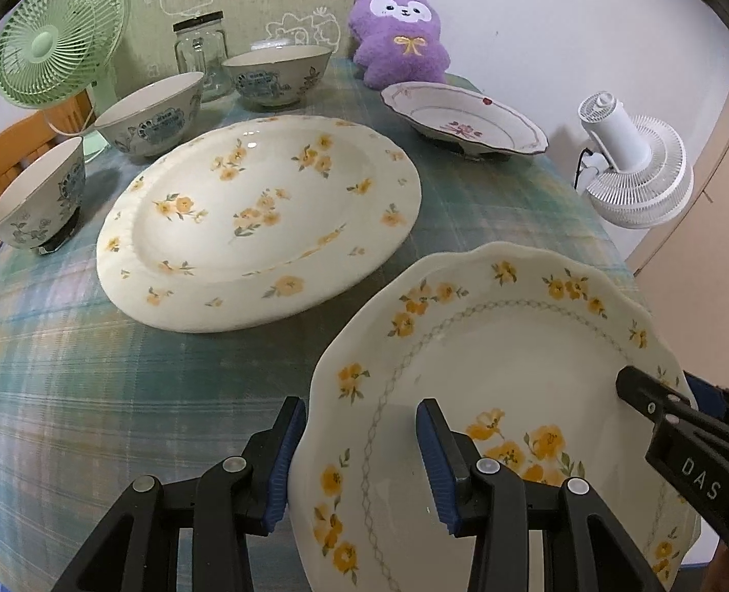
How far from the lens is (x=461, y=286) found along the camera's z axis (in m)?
0.143

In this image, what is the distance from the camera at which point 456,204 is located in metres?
0.220

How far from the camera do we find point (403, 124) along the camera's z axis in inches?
11.61

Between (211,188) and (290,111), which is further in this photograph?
(290,111)

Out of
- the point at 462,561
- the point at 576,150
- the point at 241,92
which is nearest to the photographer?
the point at 462,561

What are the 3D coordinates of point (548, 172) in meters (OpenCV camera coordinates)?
(0.193, -0.135, 0.274)

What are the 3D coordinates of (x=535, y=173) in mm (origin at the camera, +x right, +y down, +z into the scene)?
(170, -126, 266)

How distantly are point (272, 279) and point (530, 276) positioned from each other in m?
0.128

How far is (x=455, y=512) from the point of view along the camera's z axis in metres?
0.061

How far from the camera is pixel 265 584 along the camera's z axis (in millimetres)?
84

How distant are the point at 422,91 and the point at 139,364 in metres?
0.375

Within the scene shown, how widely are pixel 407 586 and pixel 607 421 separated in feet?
0.426

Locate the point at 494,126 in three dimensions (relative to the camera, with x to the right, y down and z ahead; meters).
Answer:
(0.149, -0.199, 0.304)

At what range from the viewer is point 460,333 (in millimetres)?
142

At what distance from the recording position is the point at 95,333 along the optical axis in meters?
0.143

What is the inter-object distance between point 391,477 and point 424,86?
382 millimetres

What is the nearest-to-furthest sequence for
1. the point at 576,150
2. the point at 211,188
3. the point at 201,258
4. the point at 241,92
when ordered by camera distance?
the point at 201,258
the point at 211,188
the point at 241,92
the point at 576,150

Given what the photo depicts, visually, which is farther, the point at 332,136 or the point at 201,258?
the point at 332,136

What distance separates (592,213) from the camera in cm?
24.2

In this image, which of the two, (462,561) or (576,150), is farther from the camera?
(576,150)

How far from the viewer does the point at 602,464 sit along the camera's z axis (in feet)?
0.360

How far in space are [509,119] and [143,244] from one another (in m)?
0.374

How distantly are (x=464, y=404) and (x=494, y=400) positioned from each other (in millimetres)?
16
